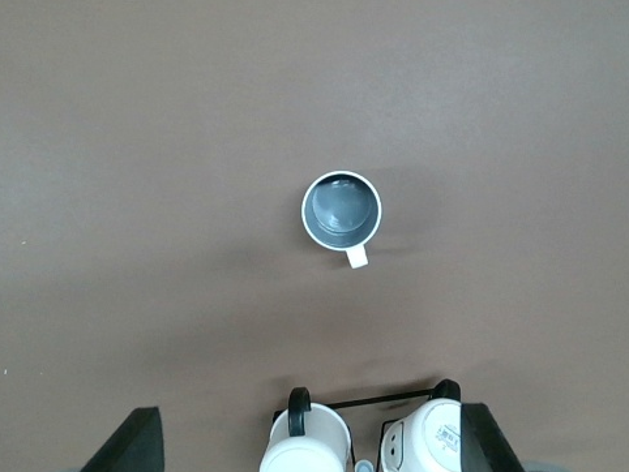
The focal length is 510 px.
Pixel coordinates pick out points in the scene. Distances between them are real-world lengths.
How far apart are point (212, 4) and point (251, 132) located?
154mm

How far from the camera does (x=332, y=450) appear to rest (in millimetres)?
528

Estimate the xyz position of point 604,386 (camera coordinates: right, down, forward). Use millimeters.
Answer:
(374, 194, 627)

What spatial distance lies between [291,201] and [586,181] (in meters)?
0.359

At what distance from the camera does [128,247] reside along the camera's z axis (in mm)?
649

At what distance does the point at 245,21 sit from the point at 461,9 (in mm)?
252

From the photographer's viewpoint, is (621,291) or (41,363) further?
(41,363)

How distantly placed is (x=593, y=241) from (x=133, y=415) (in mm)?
604

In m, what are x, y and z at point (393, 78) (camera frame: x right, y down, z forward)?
(0.094, -0.186, 0.590)

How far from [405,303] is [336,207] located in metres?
0.149

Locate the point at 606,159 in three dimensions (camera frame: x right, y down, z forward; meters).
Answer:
(0.352, -0.092, 0.584)

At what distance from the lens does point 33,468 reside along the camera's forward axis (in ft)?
2.323

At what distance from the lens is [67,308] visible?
2.190 feet

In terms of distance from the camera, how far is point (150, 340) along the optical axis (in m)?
0.666

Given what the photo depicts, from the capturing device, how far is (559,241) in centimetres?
60.4

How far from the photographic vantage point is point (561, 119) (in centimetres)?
58.1

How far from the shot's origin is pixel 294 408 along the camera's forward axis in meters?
0.560

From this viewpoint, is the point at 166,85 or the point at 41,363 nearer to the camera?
the point at 166,85

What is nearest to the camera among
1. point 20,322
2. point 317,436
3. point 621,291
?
point 317,436

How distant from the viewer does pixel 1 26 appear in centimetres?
61.8

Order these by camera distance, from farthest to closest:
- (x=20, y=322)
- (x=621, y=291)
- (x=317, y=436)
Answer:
1. (x=20, y=322)
2. (x=621, y=291)
3. (x=317, y=436)

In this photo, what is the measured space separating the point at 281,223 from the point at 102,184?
0.744 ft
